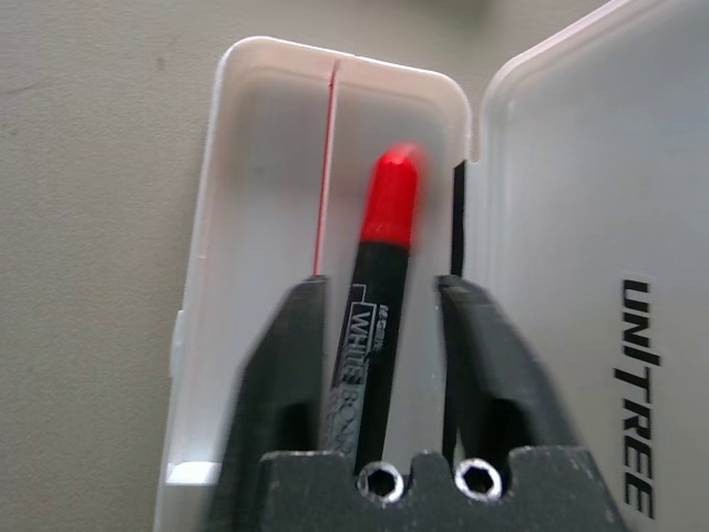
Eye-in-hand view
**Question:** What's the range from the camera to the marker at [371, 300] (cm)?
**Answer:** 13 cm

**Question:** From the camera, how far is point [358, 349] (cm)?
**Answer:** 13 cm

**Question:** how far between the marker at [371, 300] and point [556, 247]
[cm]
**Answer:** 5 cm

